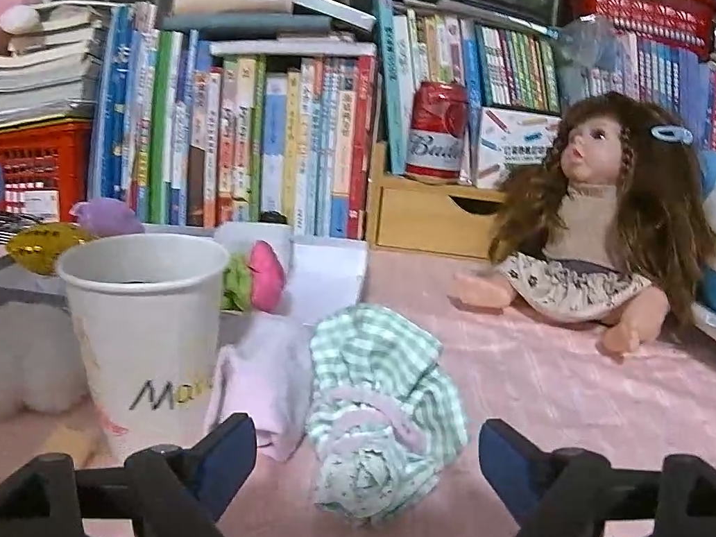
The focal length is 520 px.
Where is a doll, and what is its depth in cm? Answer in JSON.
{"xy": [603, 234], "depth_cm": 41.8}
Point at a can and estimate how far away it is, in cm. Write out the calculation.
Position in the image: (438, 124)
Edge pixels: (409, 129), (464, 135)
Apparent size = √((464 − 409)² + (135 − 129)²) = 55 px
Actual size ≈ 6.2 cm
Depth = focal length × actual size ÷ apparent size = 520 × 6.2 ÷ 55 = 58.6 cm
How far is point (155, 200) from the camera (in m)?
0.617
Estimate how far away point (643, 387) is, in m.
0.321
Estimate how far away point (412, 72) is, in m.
0.592
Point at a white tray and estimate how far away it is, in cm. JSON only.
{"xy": [326, 281], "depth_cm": 46.7}
